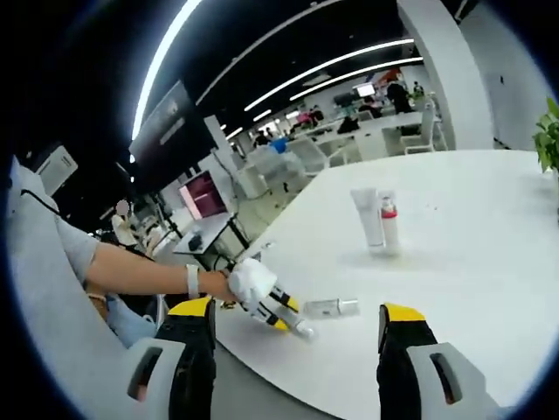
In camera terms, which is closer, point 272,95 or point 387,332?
point 387,332

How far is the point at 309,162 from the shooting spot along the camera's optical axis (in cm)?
211.4

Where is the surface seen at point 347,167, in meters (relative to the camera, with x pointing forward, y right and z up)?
(1.114, 0.358, 0.333)

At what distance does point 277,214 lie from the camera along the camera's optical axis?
2772 mm

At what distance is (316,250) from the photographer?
1.885 ft

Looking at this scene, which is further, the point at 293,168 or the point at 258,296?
the point at 293,168

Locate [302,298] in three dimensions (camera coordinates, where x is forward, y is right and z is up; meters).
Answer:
(0.437, 0.029, -0.200)

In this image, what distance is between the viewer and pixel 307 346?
31.5cm

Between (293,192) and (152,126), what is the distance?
7.693 feet

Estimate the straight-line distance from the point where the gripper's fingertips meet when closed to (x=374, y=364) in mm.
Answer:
257

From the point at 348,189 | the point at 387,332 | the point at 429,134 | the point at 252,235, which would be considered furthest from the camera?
the point at 252,235

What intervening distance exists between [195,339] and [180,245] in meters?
0.927

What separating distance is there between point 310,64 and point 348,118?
2.651 meters

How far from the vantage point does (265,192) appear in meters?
3.837

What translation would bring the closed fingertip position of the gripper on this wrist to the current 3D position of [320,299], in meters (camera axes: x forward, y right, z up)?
(0.283, 0.060, -0.137)

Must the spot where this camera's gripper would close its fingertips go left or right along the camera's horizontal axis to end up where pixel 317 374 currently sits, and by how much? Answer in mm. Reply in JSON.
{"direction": "right", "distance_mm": 37}

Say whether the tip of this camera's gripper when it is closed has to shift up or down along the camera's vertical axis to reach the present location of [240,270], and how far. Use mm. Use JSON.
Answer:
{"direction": "down", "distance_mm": 32}

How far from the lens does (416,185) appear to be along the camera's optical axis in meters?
0.606

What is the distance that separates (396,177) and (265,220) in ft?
7.271

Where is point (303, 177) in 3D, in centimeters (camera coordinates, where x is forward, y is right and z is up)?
(264.8, 17.8, 61.8)

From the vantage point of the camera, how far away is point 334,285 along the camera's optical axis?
1.405ft

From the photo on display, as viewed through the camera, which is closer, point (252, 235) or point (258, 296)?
point (258, 296)

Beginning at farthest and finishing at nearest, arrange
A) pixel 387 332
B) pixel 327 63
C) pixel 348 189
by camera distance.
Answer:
pixel 327 63 → pixel 348 189 → pixel 387 332

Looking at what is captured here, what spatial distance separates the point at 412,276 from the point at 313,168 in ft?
6.468

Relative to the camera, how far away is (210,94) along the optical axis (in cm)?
313.6

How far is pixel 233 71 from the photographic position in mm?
2631

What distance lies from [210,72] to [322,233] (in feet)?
11.438
